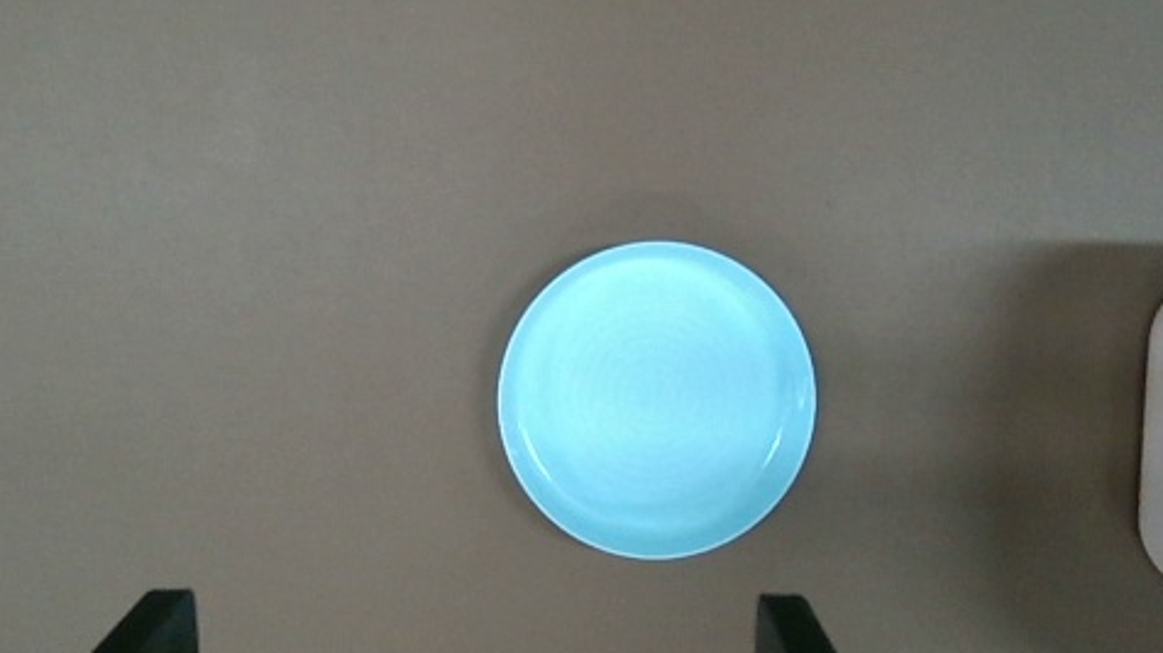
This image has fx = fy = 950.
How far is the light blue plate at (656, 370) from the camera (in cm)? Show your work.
Actual size ≈ 18.6 cm
Edges: (657, 243), (657, 558)
Apparent size = 558 − 243 = 315 px
Distance from the camera = focal length × actual size ÷ apparent size = 950 × 18.6 ÷ 315 = 56.1 cm
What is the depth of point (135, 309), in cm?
56.5
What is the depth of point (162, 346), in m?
0.566
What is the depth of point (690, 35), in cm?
57.0
